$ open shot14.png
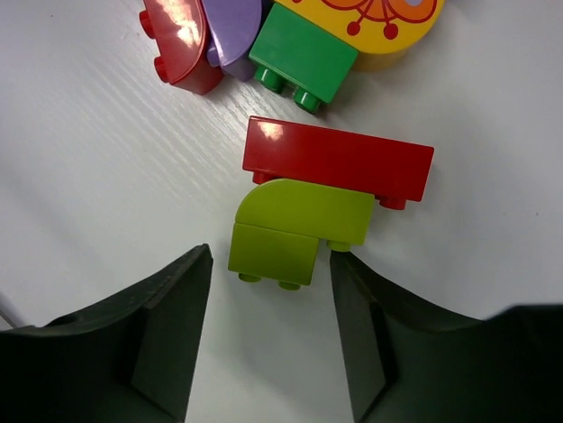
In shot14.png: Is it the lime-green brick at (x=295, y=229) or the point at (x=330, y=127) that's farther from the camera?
point at (x=330, y=127)
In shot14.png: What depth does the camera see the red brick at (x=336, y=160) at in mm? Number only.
122
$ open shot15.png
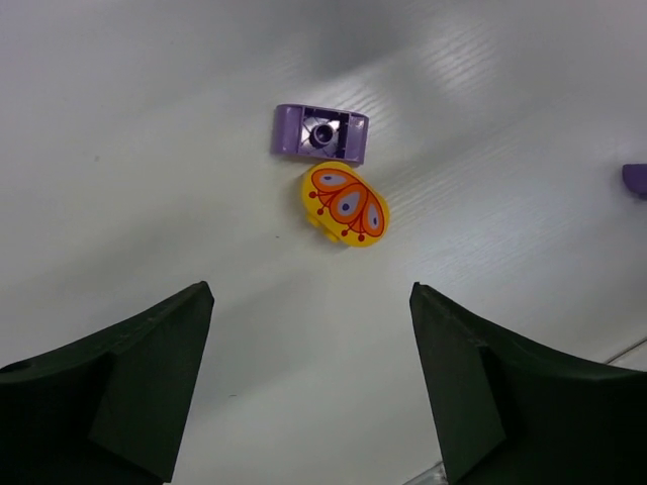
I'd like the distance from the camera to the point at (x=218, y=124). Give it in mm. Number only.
262
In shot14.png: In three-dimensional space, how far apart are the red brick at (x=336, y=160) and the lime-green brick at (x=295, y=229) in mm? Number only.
28
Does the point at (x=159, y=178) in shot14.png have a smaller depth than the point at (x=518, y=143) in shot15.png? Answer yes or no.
Yes.
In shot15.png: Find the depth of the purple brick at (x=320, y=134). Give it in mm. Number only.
256
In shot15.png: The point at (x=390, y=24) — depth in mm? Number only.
269
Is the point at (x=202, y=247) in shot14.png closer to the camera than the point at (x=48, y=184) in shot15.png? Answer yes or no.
Yes.
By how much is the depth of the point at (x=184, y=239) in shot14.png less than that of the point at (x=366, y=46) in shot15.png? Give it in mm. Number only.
100
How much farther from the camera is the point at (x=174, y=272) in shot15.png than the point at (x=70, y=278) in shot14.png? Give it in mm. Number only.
92
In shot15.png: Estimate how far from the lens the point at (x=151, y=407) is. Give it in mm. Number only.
98
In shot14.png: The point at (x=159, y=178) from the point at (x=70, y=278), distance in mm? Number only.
73
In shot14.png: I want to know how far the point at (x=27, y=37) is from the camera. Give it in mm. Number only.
158
